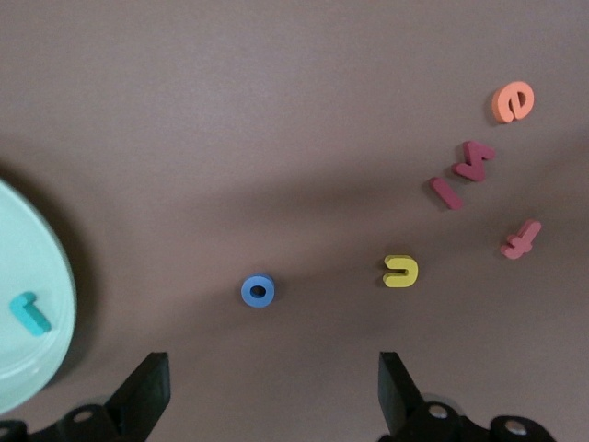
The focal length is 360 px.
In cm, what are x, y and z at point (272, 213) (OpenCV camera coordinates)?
(-1.7, -0.8, 25.5)

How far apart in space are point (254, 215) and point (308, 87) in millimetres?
94

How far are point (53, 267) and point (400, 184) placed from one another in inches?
9.93

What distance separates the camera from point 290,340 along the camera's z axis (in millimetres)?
280

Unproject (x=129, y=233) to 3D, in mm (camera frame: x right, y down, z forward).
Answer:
(-119, 6, 252)

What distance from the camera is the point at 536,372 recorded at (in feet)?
0.987

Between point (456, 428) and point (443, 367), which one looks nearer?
point (456, 428)

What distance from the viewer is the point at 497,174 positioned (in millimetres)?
257

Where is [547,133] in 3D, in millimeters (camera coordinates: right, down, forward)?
(178, -65, 252)

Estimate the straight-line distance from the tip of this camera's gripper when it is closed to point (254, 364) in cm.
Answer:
13.1

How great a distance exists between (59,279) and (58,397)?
0.103m

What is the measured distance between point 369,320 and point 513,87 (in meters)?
0.195

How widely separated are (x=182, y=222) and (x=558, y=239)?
0.930 feet

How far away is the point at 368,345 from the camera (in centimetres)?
28.5

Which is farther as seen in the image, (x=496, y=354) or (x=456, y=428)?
(x=496, y=354)

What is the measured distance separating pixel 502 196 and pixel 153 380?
0.255 meters

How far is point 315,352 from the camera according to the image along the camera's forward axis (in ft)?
0.932

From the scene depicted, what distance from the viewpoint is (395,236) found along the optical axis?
265 millimetres

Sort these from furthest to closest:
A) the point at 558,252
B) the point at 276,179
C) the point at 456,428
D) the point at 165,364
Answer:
the point at 558,252 → the point at 276,179 → the point at 165,364 → the point at 456,428

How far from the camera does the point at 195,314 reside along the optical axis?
270 millimetres

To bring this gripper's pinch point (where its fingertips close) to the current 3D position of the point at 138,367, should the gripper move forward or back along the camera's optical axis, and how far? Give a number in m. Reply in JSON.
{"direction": "back", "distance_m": 0.030}

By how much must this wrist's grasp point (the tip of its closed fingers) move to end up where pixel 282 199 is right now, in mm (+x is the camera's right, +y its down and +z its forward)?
(-1, -80, 89)

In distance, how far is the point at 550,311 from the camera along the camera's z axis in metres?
0.287

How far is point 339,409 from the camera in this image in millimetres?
298

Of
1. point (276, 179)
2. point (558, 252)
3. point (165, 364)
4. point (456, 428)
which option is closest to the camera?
point (456, 428)

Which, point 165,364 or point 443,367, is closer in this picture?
point 165,364

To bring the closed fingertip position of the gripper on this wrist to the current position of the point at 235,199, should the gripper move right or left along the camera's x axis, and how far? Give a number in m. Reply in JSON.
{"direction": "left", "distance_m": 0.033}
